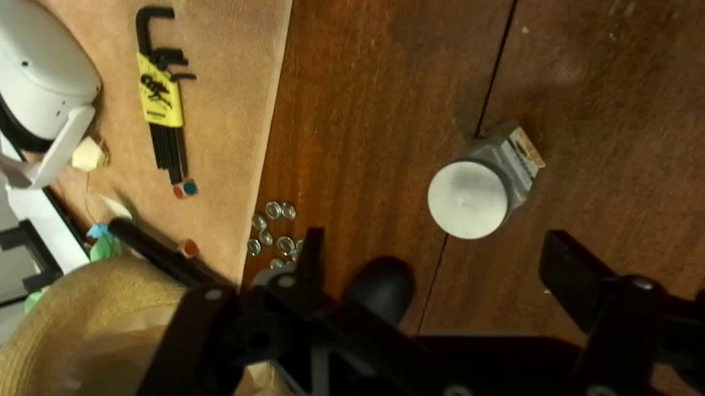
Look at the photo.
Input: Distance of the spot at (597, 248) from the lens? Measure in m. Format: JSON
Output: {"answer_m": 0.293}
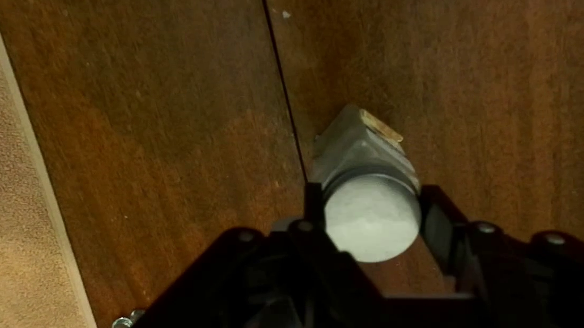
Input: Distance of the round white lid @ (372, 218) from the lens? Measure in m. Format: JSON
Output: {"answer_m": 0.162}
